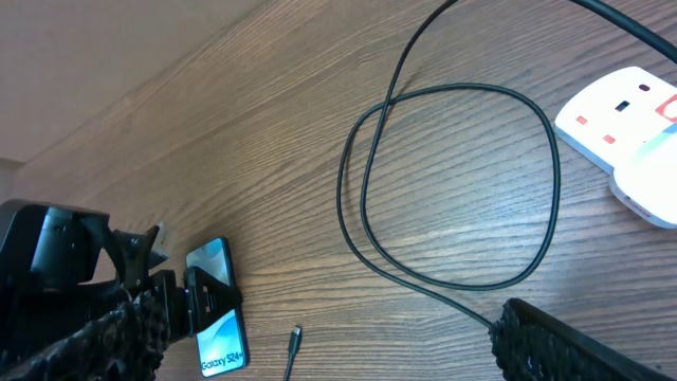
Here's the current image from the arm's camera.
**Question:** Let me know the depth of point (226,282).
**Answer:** 41.3 cm.

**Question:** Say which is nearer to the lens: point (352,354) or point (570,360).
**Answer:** Point (570,360).

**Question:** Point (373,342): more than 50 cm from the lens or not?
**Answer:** Nope.

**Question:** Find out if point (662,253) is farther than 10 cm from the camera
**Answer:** Yep.

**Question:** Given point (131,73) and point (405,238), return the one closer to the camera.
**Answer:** Point (405,238).

